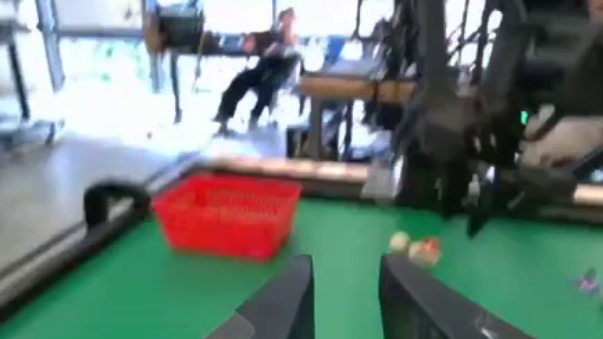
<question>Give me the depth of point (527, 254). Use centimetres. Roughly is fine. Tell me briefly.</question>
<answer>Point (527, 254) has a depth from the camera of 53 centimetres.</answer>
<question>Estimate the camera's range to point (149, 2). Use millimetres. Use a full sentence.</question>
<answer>In this image, the depth of point (149, 2) is roughly 3958 millimetres.</answer>
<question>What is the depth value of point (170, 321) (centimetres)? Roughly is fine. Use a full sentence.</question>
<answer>From where the picture was taken, point (170, 321) is about 40 centimetres away.</answer>
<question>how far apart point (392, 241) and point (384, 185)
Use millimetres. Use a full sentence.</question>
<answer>The vector from point (392, 241) to point (384, 185) has a length of 166 millimetres.</answer>
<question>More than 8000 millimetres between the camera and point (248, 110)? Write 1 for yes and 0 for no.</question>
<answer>0</answer>
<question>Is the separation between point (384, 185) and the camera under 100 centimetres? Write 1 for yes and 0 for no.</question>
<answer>1</answer>
